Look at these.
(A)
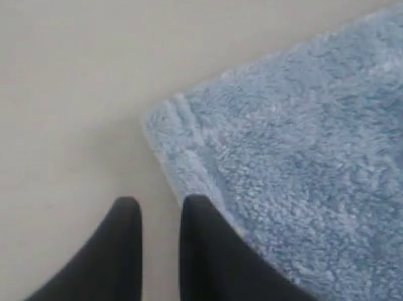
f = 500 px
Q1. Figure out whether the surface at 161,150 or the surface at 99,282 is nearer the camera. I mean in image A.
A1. The surface at 99,282, I think.

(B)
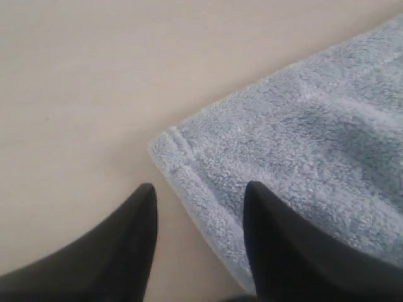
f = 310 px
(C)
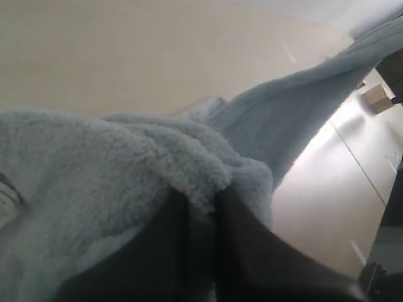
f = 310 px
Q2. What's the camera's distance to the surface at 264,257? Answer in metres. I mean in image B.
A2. Looks like 0.094 m.

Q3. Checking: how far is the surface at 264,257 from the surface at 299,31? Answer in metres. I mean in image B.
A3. Approximately 0.165 m.

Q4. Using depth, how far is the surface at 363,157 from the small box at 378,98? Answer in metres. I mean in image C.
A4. roughly 0.500 m

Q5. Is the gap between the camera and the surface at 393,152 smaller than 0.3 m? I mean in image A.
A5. Yes.

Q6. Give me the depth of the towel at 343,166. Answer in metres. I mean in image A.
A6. 0.208 m or so.

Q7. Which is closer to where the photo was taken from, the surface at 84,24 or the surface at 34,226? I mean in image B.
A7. The surface at 34,226 is the nearer one.

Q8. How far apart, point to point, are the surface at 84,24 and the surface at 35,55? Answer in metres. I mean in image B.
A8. roughly 0.037 m

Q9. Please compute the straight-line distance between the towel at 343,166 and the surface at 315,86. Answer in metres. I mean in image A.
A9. The distance is about 0.035 m.

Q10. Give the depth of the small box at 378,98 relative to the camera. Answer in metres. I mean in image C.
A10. Looks like 1.283 m.

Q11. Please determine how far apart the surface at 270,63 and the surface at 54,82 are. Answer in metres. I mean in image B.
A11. I get 0.139 m.

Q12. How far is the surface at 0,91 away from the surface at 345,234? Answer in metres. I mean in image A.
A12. 0.158 m or so.

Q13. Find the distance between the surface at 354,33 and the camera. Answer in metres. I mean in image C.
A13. The depth is 1.921 m.

